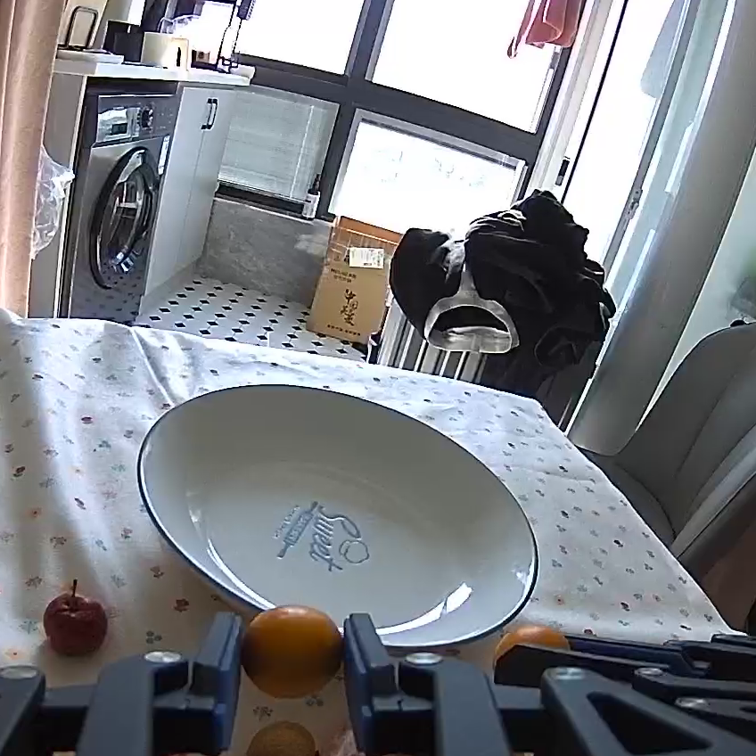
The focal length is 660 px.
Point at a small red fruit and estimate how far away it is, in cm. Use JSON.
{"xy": [78, 623], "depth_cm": 24.6}
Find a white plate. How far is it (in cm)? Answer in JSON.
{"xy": [320, 498], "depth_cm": 37.3}
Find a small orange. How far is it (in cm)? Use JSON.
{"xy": [291, 655], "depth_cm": 13.8}
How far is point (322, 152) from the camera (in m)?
2.611
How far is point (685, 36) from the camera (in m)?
1.106
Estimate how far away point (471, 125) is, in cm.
239.6
